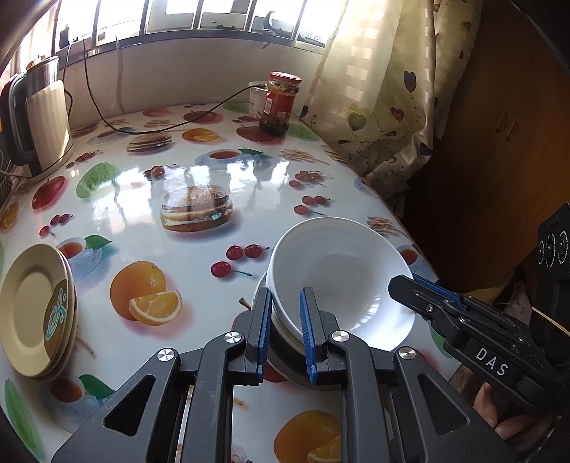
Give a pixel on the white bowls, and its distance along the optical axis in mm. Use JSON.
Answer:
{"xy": [341, 271], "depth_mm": 167}

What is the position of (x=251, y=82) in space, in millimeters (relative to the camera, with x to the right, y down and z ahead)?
(-78, -380, 431)

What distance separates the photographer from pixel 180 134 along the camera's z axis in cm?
36.5

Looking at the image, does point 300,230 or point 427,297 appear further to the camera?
point 300,230

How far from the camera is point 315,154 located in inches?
16.25

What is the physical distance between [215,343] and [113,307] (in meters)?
0.165

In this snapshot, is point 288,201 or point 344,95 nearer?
point 288,201

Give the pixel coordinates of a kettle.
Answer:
(39, 117)

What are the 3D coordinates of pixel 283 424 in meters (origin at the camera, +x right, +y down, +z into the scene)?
(0.000, 0.157, 0.135)

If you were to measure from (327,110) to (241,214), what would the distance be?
0.442 metres

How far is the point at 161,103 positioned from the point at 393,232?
0.629 meters

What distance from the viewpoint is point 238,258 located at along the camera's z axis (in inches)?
9.06

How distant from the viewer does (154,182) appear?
0.270 m

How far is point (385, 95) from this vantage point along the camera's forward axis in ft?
1.644

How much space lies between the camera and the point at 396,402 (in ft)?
0.167

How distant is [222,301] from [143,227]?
13.2 cm

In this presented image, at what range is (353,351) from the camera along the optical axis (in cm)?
6.9

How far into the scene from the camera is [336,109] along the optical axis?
1.649 feet

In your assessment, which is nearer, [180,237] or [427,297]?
[427,297]
